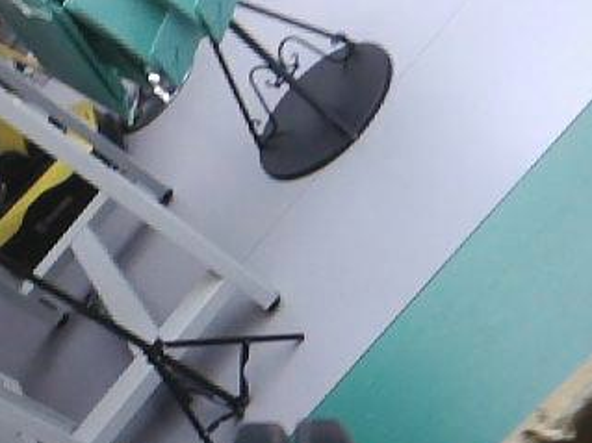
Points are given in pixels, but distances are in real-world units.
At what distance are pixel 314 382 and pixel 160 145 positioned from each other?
1617 mm

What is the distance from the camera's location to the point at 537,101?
2018 millimetres

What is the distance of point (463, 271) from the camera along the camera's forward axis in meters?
0.63

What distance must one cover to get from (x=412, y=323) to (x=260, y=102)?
2.28 meters

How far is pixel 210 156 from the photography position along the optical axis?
9.875ft

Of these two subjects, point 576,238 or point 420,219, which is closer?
point 576,238

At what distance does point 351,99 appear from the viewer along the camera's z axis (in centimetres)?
257.5

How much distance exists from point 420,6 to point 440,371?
2.16 m

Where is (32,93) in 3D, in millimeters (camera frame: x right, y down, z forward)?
(-838, -407, 2934)

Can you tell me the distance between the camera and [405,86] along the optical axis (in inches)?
95.79

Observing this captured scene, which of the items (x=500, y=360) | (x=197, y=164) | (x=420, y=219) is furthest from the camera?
(x=197, y=164)

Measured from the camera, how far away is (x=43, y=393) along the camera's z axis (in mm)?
2856

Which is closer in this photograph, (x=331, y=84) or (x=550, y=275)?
(x=550, y=275)

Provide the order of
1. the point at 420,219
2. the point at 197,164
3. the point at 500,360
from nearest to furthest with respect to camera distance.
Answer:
the point at 500,360, the point at 420,219, the point at 197,164

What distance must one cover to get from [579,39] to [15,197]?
236.9cm

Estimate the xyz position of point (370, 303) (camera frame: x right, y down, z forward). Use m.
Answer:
(0.163, 0.180, 2.007)

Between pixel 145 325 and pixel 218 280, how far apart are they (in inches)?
10.26

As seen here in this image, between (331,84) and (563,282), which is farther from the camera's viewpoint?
(331,84)

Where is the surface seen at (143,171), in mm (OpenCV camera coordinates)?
(-522, -172, 3150)

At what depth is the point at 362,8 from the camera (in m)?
2.85

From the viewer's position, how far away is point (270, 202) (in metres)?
2.57

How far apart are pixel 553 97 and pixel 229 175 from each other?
1.15 m

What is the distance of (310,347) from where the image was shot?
2.06 metres
